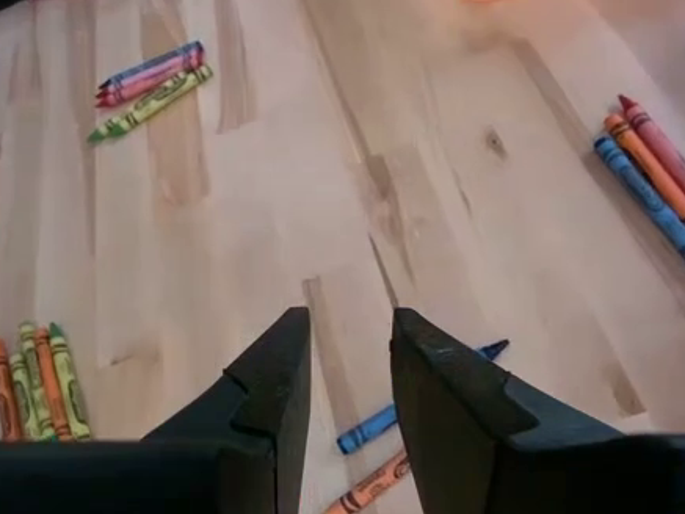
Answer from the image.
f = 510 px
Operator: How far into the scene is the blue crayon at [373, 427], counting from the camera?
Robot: Around 23.8 centimetres.
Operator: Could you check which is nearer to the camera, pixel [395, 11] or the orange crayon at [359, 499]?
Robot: Looks like the orange crayon at [359, 499].
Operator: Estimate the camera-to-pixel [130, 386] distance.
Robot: About 27.9 centimetres from the camera.
